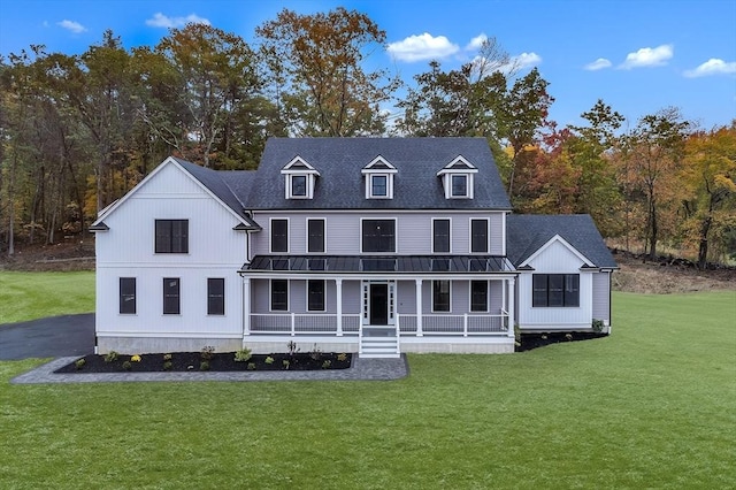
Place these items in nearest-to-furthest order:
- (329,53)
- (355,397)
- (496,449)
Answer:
(496,449)
(355,397)
(329,53)

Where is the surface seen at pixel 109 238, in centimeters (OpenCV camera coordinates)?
(-1104, -27, 2034)

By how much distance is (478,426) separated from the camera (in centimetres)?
1169

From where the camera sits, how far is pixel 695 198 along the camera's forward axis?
4950 centimetres

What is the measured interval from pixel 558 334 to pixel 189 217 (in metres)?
17.8

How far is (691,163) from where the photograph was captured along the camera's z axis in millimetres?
46469

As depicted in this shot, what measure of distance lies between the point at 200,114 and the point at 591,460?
42.5 meters

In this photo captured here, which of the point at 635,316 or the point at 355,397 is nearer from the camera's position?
the point at 355,397

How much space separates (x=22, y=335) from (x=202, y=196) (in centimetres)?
1248

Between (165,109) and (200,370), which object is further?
(165,109)

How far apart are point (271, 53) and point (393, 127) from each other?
13313 millimetres

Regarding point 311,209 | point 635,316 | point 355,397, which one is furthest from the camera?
point 635,316

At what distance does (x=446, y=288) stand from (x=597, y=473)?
12480 mm

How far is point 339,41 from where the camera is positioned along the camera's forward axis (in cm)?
3925

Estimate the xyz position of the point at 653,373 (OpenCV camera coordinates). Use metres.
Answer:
(9.78, 4.39, 16.28)

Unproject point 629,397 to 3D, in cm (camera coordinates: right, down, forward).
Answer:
(759, 442, 1380)

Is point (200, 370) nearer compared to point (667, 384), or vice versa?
point (667, 384)

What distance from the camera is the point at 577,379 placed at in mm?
15742

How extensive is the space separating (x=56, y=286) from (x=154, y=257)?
67.6 ft

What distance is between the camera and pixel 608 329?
2305cm

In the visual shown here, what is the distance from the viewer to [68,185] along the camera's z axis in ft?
186

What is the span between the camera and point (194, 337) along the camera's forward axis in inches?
793

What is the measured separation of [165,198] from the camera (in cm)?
2028
